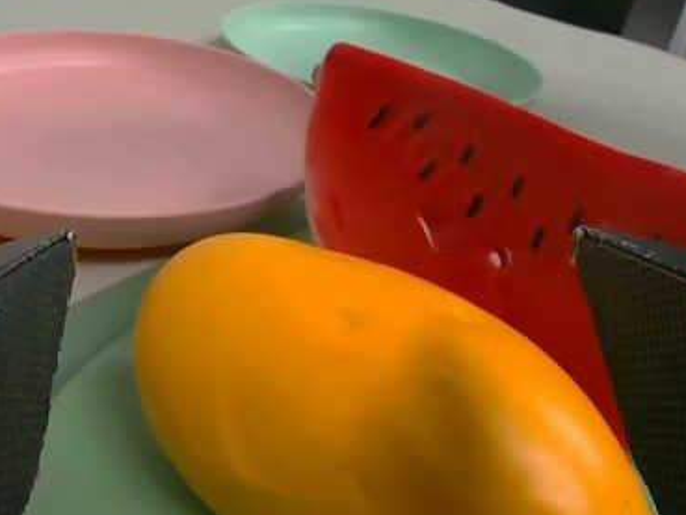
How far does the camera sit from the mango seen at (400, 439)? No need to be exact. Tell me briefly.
13 cm from the camera.
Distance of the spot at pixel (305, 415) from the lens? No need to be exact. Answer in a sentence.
That's 13 cm.
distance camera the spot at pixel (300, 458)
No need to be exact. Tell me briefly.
Approximately 13 cm.
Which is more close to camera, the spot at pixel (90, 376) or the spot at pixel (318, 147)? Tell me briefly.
The spot at pixel (90, 376), I think.
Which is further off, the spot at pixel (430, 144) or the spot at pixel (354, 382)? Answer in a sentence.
The spot at pixel (430, 144) lies farther out.
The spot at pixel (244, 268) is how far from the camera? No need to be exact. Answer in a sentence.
It's roughly 15 cm from the lens.
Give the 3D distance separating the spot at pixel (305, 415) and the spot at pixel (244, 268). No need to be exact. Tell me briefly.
About 4 cm.
